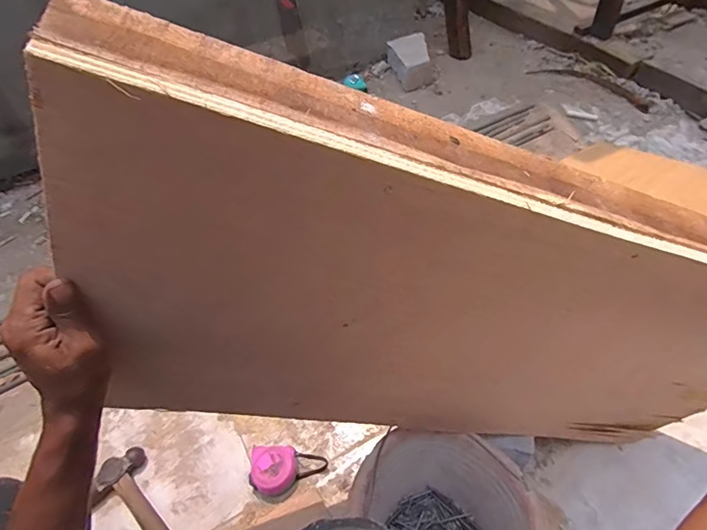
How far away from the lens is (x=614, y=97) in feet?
5.02

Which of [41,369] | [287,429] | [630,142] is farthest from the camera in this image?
[630,142]

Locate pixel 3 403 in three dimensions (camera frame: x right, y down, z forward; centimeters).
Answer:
(-74.2, 29.4, 96.3)

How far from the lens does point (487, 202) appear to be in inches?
11.93

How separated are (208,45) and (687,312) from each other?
487mm

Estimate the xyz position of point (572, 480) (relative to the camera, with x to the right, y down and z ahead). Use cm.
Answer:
(37.2, 36.7, 77.4)

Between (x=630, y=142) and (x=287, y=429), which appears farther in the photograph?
(x=630, y=142)

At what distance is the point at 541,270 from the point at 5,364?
116.2cm

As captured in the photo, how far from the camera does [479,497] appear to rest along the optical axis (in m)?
0.75

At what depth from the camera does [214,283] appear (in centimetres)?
34.4

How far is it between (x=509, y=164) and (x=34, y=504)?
0.45m

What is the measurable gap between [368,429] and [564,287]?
0.56 metres

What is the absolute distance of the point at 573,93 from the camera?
5.103ft

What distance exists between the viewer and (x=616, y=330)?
472mm

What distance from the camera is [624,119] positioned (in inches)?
57.28

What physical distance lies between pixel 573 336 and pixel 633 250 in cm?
14.1

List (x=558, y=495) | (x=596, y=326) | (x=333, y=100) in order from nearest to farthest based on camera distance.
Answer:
(x=333, y=100), (x=596, y=326), (x=558, y=495)

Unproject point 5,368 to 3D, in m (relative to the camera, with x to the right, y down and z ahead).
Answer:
(-0.776, 0.232, 1.014)

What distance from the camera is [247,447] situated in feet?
2.80

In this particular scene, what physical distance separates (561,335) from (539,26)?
5.849 ft

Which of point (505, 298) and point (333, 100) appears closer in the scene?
point (333, 100)

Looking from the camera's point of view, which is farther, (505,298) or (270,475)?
(270,475)

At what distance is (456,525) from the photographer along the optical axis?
0.72 metres
